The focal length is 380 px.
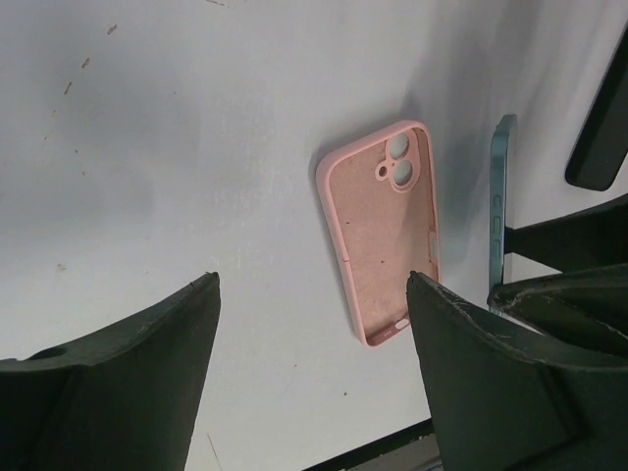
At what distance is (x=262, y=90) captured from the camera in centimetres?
17.4

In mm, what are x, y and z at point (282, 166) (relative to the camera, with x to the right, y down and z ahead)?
(-17, -33, 193)

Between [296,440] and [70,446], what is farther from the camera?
[296,440]

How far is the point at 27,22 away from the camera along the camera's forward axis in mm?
126

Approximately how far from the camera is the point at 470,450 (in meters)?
0.090

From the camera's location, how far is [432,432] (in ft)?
1.321

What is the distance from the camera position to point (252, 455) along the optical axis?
10.37 inches

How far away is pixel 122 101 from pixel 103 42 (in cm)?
2.0

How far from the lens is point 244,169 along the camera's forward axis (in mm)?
184

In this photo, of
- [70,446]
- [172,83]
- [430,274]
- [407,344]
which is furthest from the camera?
[407,344]

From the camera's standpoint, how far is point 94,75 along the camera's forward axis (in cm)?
14.0

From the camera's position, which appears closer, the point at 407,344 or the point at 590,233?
the point at 590,233

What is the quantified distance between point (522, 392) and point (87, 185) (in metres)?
0.160

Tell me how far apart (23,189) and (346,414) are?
0.267 m

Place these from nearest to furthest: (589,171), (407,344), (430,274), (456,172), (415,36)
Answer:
1. (415,36)
2. (456,172)
3. (430,274)
4. (407,344)
5. (589,171)

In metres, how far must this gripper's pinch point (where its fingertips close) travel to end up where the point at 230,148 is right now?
0.072

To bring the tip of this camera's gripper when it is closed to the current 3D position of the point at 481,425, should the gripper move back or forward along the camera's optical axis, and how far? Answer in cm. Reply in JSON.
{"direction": "back", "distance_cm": 6.6}

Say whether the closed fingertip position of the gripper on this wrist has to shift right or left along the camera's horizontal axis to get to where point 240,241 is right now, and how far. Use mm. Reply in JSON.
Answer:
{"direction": "left", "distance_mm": 37}

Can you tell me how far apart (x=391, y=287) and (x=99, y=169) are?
19.5 cm

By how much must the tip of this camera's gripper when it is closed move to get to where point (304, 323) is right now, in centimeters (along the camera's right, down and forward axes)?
(-0.5, 4.1, 9.3)

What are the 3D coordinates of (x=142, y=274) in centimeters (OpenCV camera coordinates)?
(-8.0, 2.0, 17.6)

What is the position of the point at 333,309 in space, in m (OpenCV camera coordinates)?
(0.011, 0.051, 0.251)

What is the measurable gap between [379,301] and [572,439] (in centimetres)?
21.4

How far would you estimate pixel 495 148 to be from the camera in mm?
190

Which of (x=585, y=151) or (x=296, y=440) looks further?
(x=585, y=151)

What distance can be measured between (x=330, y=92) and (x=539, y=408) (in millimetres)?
166

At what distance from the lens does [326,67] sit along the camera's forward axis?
0.186 m
